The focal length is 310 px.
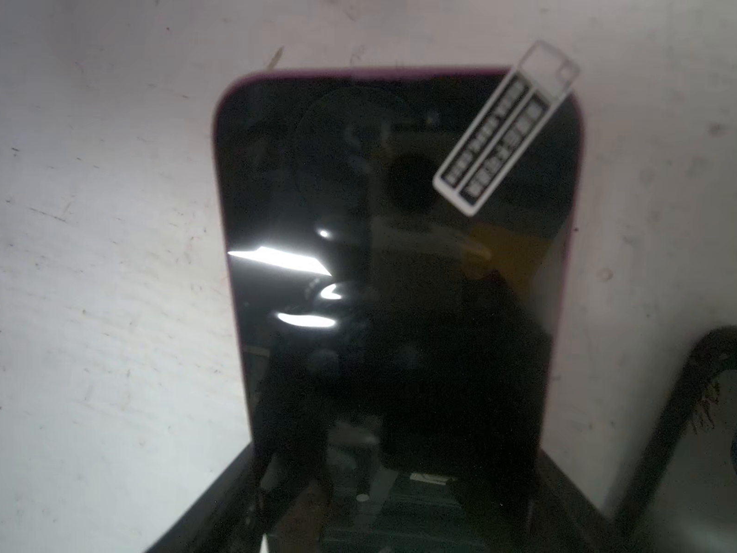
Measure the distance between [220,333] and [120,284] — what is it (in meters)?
0.04

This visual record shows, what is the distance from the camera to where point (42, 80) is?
0.406 feet

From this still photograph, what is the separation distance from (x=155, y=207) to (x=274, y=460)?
91 mm

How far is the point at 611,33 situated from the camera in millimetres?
83

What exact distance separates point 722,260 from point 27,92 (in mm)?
238

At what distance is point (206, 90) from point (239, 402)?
0.329 ft

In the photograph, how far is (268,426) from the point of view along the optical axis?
7.5 centimetres

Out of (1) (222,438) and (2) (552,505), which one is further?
(1) (222,438)

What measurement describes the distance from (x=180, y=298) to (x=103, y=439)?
0.194ft

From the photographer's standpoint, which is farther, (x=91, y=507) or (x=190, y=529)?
(x=91, y=507)

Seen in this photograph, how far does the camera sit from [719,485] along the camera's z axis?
7.6 centimetres

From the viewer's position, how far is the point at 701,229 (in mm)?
79

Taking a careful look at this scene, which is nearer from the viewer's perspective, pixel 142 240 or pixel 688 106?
pixel 688 106

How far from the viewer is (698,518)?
78 mm

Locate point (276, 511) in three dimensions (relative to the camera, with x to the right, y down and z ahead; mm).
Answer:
(-23, 56, 81)

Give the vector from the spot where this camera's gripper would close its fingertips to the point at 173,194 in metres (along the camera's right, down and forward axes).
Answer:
(-0.075, -0.076, 0.018)

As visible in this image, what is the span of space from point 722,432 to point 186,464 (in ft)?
0.54

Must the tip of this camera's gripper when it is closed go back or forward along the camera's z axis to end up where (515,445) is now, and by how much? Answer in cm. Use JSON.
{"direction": "back", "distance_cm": 2.7}

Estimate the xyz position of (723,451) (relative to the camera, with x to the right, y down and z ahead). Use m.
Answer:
(0.095, 0.044, 0.076)

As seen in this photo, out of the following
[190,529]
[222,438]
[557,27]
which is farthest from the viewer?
[222,438]

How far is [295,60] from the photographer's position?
10.3cm

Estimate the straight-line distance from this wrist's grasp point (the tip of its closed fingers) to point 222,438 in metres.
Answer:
0.06

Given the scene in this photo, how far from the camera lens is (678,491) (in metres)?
0.08

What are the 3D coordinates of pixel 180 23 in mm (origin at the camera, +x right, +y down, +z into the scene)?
(-64, -81, 111)

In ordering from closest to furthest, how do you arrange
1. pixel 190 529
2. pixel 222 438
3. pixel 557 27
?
pixel 190 529 → pixel 557 27 → pixel 222 438

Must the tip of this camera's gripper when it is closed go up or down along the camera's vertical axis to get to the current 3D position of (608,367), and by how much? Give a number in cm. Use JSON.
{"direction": "up", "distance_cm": 2.5}

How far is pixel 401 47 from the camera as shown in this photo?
96mm
